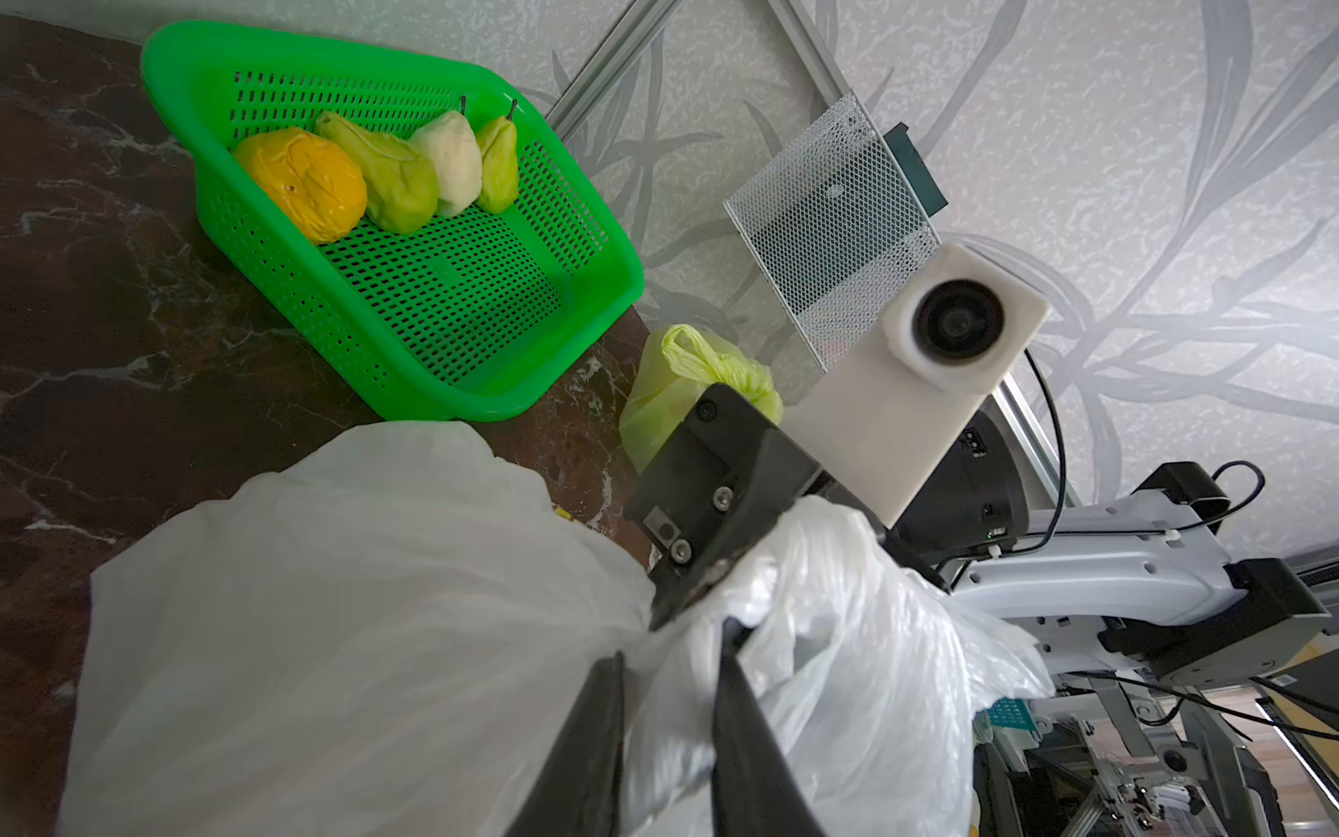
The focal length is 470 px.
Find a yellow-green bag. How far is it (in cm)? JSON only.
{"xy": [690, 361], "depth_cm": 47.7}
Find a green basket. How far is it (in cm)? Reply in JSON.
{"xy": [453, 315], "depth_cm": 43.7}
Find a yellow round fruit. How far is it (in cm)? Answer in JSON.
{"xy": [295, 164], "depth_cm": 30.5}
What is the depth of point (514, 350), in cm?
47.1
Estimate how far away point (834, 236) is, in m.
0.57
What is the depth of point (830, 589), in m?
0.09
